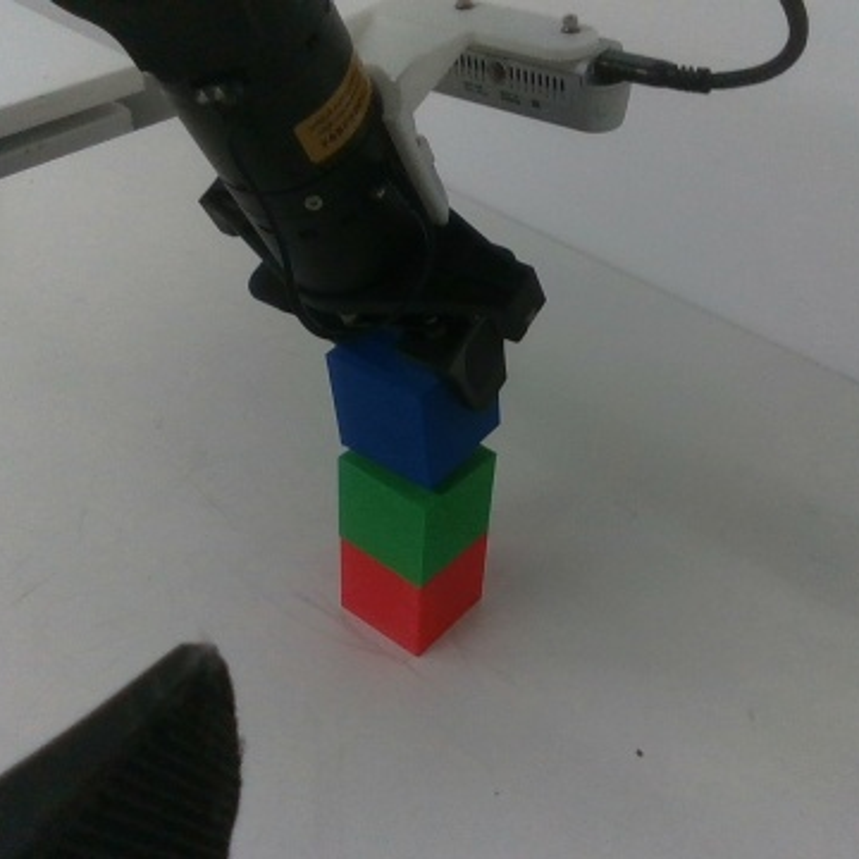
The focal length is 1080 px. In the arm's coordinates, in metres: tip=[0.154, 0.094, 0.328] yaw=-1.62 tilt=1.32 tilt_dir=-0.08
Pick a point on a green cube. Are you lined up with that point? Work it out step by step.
Green cube: at (406, 523)
Spot straight below the gripper: below the image
Error right in the image ≈ -0.031 m
Error up in the image ≈ 0.282 m
Image right, in the arm's axes = (cos(yaw), sin(yaw)) = (cos(-1.62), sin(-1.62)) = (-0.049, -0.999)
Image up, in the arm's axes = (-sin(yaw), cos(yaw)) = (0.999, -0.049)
Move = error right × image right + error up × image up = -0.031 × (-0.049, -0.999) + 0.282 × (0.999, -0.049) = (0.283, 0.017) m
Target = tip + move = (0.154, 0.094) + (0.283, 0.017) = (0.437, 0.111) m
Distance to move = √(0.283² + 0.017²) = 0.284 m
Lined up (within 0.02 m)? 0.284 ≥ 0.02, so no
